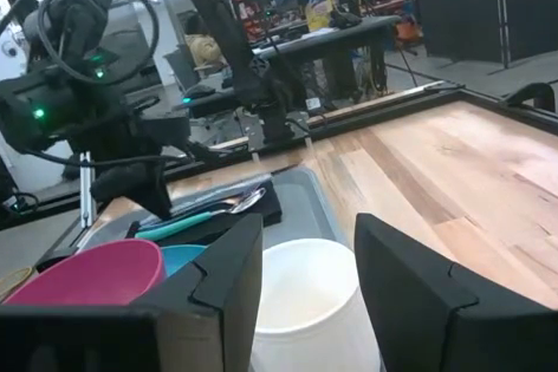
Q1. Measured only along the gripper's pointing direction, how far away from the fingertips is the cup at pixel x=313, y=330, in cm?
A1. Close to 7.0 centimetres.

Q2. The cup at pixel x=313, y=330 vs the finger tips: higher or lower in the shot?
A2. In the shot, the cup at pixel x=313, y=330 appears lower than the finger tips.

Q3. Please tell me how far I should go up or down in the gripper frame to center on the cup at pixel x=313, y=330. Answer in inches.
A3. Move the gripper 4.2 inches down.

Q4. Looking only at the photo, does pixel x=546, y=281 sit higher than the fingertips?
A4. No.

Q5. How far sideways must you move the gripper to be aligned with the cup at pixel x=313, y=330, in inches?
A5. Close to 0.5 inches right.

